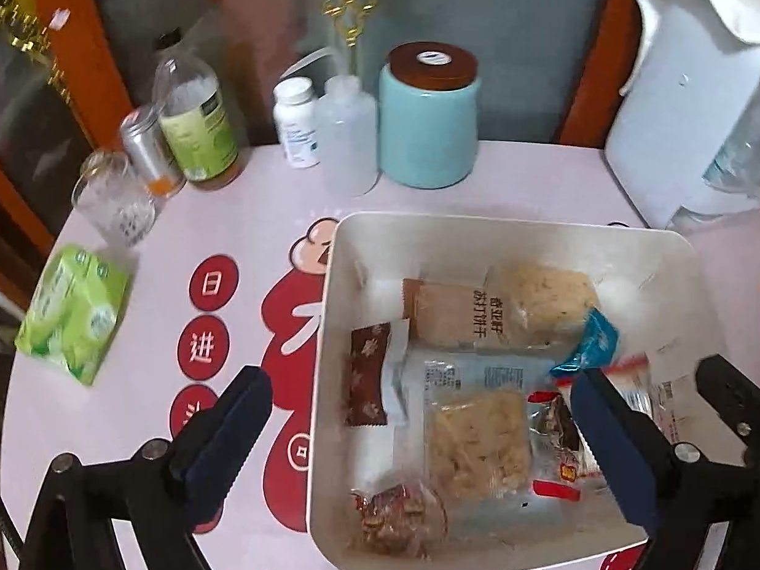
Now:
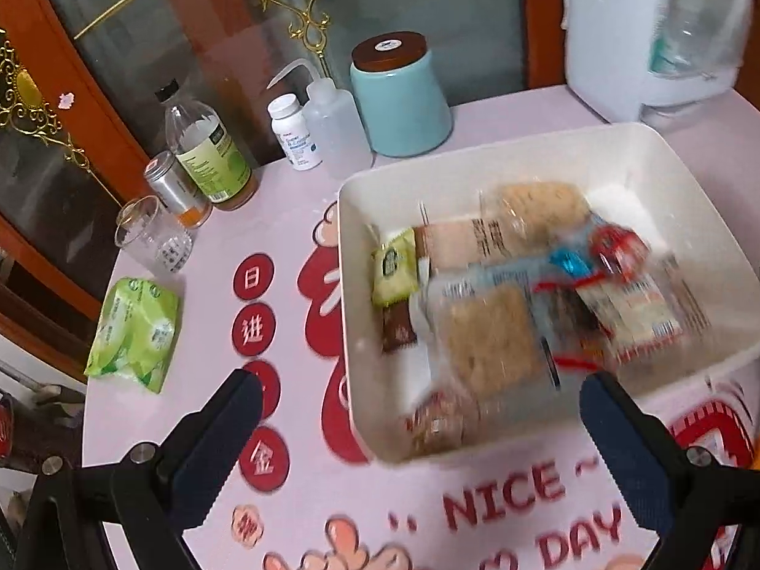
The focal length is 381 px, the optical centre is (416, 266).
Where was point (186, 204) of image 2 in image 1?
[158, 171]
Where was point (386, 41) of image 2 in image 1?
[432, 52]
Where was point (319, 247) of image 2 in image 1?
[294, 269]
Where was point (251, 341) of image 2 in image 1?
[198, 361]
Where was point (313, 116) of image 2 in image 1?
[326, 115]
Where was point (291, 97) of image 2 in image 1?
[305, 83]
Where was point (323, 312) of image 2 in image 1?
[284, 351]
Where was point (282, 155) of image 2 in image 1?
[277, 141]
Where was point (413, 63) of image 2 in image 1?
[455, 90]
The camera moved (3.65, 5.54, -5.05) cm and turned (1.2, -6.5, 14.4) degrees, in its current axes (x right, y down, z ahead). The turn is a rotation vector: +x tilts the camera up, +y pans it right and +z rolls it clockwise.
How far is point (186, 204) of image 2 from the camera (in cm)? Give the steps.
Match in image 1: (158, 171)
Lens distortion: too large to triangulate
Estimated depth ≈ 44.7 cm
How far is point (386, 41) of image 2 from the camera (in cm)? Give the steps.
Match in image 1: (432, 52)
Lens distortion: too large to triangulate
Estimated depth ≈ 38.5 cm
